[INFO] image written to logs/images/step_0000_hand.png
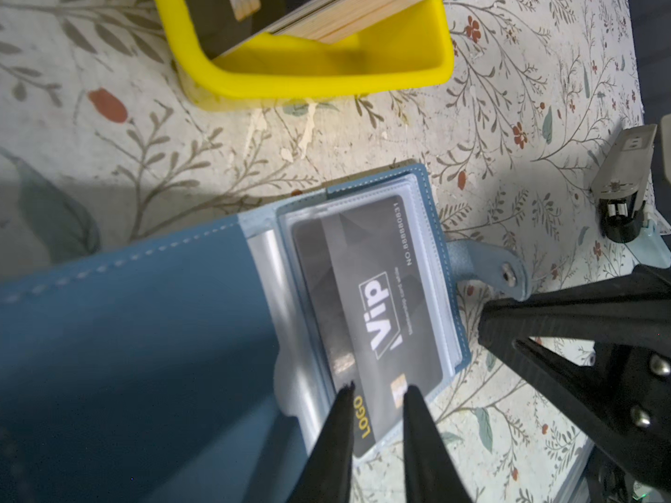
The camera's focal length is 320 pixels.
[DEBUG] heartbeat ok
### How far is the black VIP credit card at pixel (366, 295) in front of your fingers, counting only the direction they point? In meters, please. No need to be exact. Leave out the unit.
0.03

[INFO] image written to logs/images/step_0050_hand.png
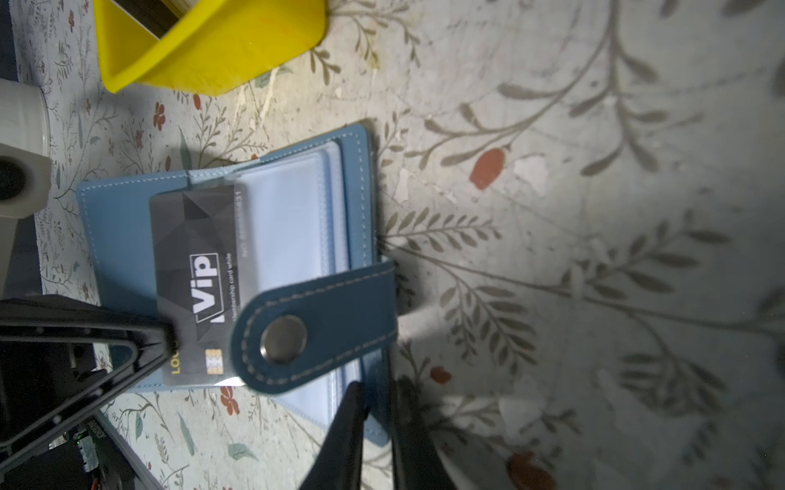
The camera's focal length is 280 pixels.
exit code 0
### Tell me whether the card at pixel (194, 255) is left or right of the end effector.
left

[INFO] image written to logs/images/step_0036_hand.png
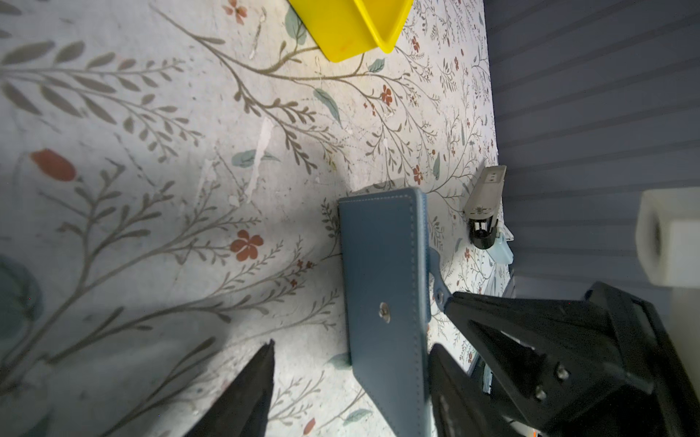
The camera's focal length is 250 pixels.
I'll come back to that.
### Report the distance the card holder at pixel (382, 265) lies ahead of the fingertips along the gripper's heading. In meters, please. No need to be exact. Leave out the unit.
0.03

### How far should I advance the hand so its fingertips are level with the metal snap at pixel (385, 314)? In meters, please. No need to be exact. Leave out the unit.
0.02

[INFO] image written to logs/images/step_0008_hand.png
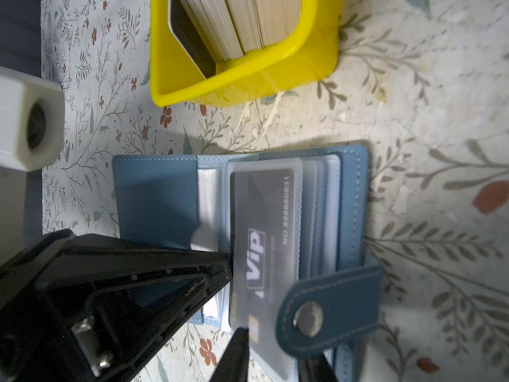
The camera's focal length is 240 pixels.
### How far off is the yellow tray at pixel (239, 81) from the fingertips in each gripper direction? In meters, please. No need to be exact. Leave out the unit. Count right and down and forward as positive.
(-0.02, -0.09, 0.04)

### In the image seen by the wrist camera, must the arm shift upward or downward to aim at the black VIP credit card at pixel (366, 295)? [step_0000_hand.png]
up

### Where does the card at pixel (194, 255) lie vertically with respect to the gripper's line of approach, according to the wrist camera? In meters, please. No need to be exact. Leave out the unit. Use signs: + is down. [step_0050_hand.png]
-0.03

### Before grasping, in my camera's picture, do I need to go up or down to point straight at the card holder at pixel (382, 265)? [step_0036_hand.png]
up

